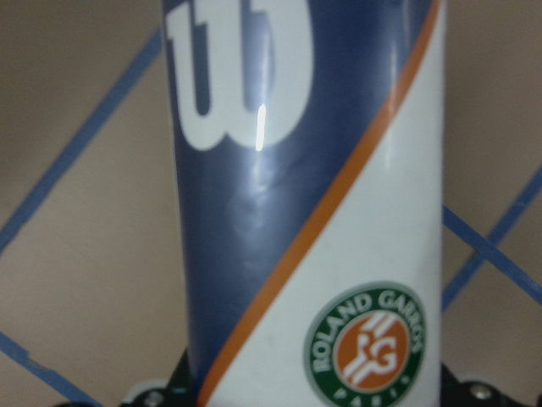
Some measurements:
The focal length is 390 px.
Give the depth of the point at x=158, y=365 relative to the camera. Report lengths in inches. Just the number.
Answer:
9.9
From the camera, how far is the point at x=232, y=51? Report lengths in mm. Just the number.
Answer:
83
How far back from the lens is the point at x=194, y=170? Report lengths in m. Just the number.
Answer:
0.094
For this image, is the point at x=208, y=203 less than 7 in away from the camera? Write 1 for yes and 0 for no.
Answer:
1
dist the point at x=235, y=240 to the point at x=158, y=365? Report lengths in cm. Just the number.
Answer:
19.9
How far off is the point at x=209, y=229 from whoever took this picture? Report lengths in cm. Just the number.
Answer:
9.3
